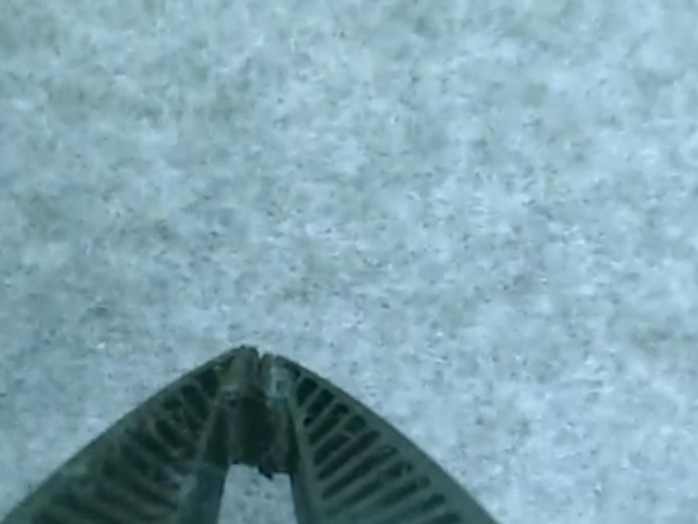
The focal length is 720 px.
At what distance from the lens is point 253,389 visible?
117 mm

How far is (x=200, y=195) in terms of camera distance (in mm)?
138

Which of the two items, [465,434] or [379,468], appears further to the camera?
[465,434]

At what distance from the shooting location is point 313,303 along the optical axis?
0.140 metres

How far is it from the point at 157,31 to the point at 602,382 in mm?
111

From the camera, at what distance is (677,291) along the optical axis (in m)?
0.152

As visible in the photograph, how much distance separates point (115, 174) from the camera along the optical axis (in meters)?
0.135

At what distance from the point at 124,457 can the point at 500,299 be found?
0.079 metres

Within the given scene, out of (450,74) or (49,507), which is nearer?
(49,507)

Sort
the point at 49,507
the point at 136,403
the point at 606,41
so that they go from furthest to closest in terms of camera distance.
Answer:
the point at 606,41 → the point at 136,403 → the point at 49,507

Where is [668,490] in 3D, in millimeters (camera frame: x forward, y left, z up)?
(148, -62, -45)

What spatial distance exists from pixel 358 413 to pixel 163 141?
0.214ft

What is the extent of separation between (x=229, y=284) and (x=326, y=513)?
0.057 m

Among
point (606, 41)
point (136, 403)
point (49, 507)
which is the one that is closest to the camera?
point (49, 507)

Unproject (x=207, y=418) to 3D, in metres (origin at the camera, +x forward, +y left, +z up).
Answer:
(0.108, 0.021, -0.023)

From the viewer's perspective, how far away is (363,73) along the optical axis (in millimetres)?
145

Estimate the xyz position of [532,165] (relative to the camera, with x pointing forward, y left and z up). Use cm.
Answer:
(14.9, -3.7, 2.0)

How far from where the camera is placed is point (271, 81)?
0.465ft

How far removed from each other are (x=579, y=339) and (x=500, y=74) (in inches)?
2.18

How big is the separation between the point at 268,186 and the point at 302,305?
0.024 meters

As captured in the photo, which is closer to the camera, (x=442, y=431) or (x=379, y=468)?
(x=379, y=468)

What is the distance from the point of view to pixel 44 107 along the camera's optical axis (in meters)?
0.134

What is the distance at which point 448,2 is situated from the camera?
14.9 cm
